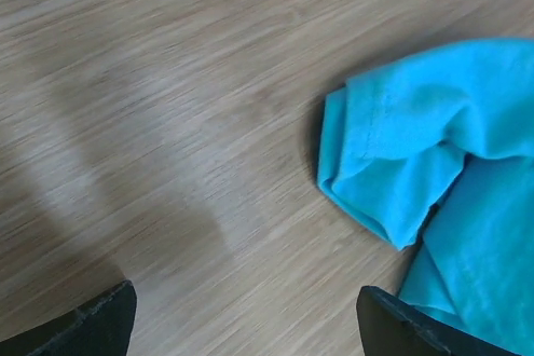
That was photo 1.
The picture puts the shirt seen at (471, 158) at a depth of two hundred thirty-eight millimetres.
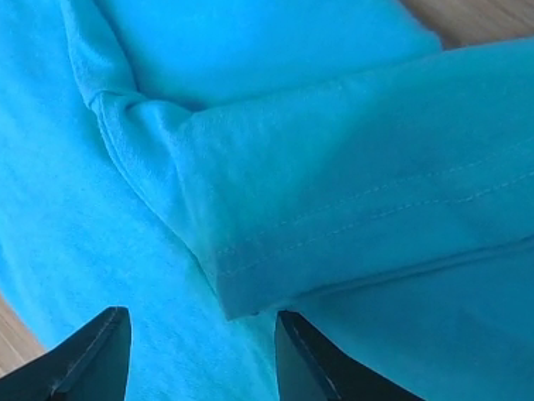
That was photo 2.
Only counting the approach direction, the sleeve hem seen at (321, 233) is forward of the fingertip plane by twelve millimetres.
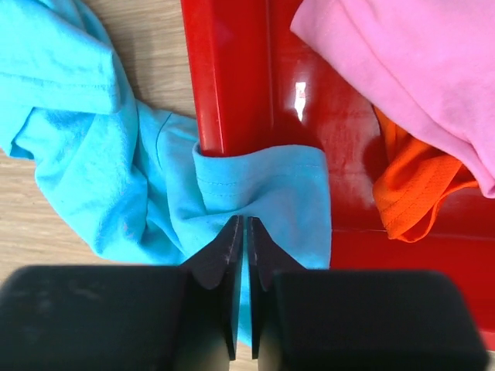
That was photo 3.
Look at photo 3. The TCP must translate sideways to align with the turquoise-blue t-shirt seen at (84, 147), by one hundred twelve millimetres to the left.
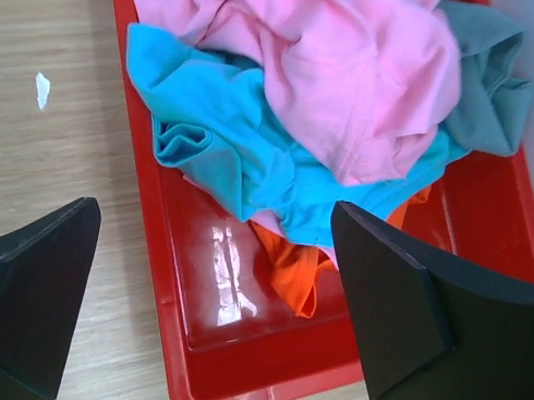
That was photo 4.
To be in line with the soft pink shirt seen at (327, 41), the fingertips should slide sixty-two millimetres to the right.
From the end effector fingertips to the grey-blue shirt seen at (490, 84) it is two hundred seventy-seven millimetres.
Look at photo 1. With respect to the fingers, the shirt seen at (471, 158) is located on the right.
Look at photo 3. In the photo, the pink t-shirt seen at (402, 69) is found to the right of the gripper.
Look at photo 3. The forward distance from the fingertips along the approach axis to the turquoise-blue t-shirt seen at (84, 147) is seventy-two millimetres.
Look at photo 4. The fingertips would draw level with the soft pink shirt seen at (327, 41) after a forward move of one hundred nineteen millimetres.
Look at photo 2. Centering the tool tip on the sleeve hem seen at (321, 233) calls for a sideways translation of thirty-one millimetres to the right.
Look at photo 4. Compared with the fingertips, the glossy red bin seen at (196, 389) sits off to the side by eleven millimetres to the left.
